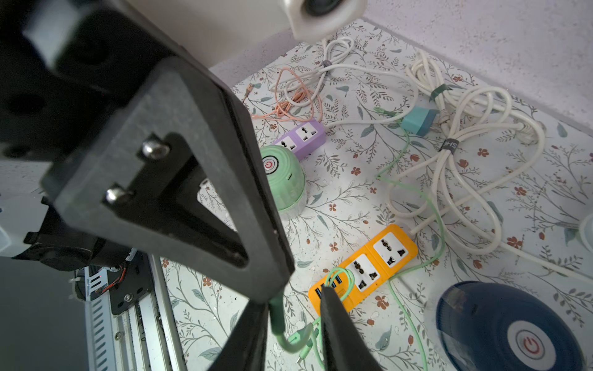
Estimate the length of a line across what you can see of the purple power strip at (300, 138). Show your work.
True size ≈ 5.7 cm
Edges: (294, 128), (310, 153)
Size in the image = sqrt((310 - 294)^2 + (153 - 128)^2) = 30 px
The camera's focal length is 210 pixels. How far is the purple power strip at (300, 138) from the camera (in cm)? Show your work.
Distance from the camera = focal length * true size / size in the image = 210 * 5.7 / 30 = 39.9 cm
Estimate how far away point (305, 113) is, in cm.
47.2
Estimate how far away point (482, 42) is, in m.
0.424
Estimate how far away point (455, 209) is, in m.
0.310
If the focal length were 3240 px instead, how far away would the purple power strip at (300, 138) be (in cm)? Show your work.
Distance from the camera = focal length * true size / size in the image = 3240 * 5.7 / 30 = 615.6 cm
